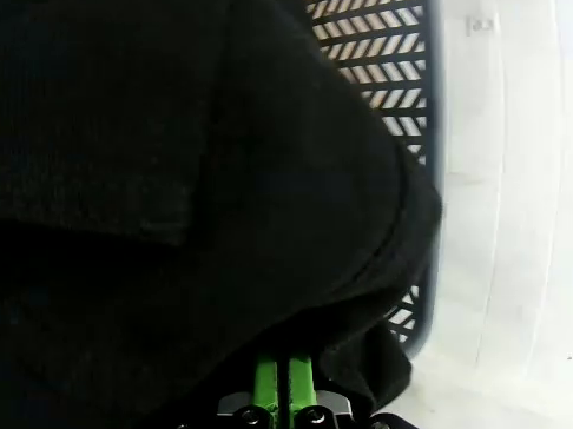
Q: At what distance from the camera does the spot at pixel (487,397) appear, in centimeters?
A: 129 centimetres
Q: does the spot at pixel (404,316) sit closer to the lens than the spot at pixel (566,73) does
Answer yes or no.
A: Yes
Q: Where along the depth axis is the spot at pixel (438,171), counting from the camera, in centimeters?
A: 24 centimetres
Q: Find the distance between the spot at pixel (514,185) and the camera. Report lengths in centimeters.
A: 121 centimetres
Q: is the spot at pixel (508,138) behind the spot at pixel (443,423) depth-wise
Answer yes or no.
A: No
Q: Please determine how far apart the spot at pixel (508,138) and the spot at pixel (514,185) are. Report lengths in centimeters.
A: 15 centimetres
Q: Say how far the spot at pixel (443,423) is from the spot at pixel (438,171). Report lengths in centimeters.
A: 152 centimetres
